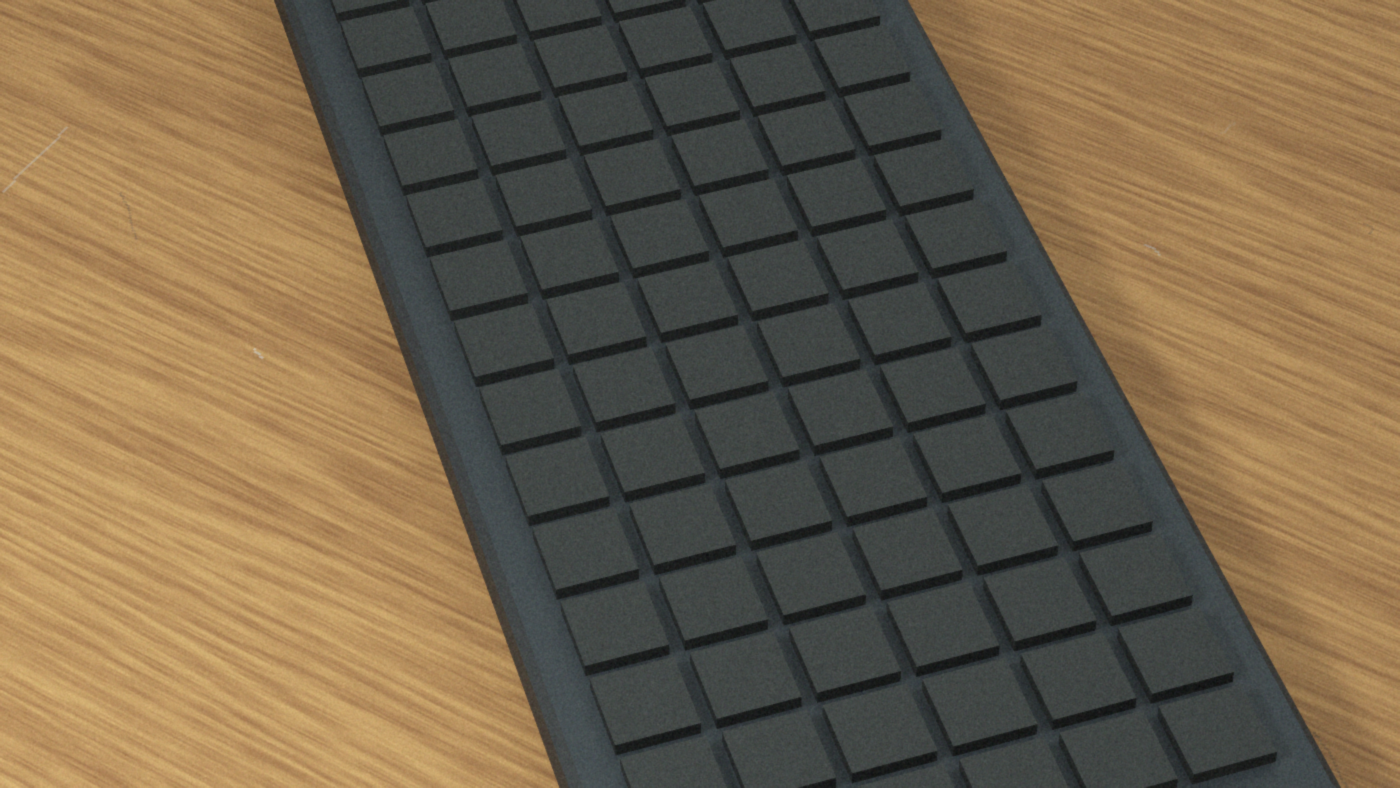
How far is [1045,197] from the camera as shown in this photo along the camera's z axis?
75.3 centimetres

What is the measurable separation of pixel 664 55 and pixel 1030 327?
108 millimetres

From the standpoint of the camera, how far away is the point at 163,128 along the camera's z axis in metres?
0.771

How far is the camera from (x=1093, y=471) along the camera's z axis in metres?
0.677

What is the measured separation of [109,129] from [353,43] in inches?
2.24

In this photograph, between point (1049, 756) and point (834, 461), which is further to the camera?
point (834, 461)

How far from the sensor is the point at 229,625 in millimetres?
676

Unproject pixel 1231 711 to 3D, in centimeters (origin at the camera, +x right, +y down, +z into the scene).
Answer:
(9.5, 5.7, 63.7)

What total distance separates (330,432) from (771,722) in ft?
0.406

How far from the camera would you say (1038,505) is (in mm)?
675

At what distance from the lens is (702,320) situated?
2.314 ft

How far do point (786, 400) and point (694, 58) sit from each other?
0.326 feet

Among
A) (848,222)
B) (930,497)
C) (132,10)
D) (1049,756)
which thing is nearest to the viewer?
(1049,756)

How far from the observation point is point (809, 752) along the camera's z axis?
24.88 inches

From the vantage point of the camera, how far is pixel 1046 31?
789 millimetres

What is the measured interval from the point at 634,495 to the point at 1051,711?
0.093 m

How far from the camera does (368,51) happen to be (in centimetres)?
76.2

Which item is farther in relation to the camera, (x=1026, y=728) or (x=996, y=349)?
(x=996, y=349)

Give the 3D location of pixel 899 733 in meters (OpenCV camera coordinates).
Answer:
(0.036, 0.060, 0.635)

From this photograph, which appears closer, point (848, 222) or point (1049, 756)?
point (1049, 756)

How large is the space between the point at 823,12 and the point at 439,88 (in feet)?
0.279

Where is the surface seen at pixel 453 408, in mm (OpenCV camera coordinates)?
(-48, 3, 694)

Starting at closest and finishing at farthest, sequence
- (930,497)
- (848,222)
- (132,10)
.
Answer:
(930,497) < (848,222) < (132,10)
